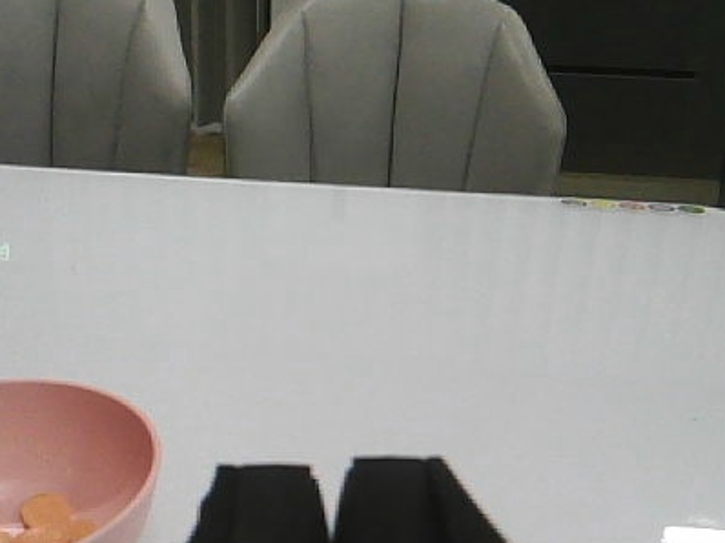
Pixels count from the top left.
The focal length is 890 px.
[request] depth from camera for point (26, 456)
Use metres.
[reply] Approx. 0.405 metres.
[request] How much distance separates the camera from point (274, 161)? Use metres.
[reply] Approx. 1.258 metres.
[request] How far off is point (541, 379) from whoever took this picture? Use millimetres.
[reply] Approx. 560 millimetres.
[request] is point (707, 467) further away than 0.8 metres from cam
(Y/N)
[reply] N.
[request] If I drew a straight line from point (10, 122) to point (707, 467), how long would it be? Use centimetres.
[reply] Approx. 116.9 centimetres.
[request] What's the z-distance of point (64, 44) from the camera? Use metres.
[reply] Approx. 1.346 metres.
